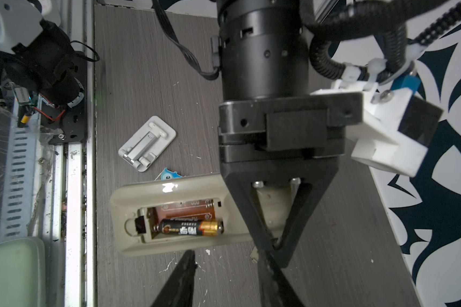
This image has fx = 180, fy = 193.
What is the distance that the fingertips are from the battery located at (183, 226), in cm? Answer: 4.0
